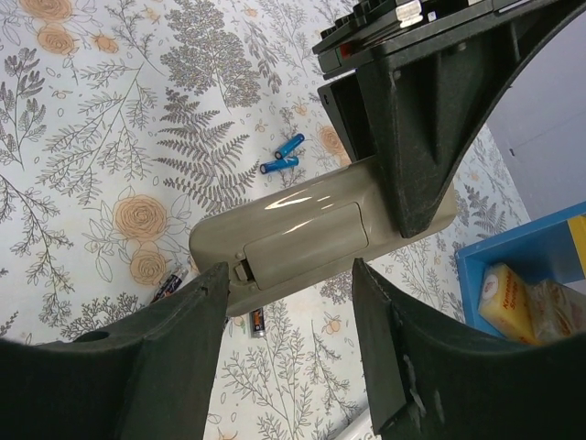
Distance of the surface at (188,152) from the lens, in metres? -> 0.326 metres
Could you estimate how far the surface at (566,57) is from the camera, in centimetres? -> 55.8 centimetres
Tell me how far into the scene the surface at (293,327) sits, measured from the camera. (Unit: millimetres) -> 311 millimetres
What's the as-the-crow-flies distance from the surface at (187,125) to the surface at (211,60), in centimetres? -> 9.2 centimetres
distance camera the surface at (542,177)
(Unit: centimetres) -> 59.5 centimetres
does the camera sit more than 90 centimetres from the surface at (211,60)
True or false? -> false
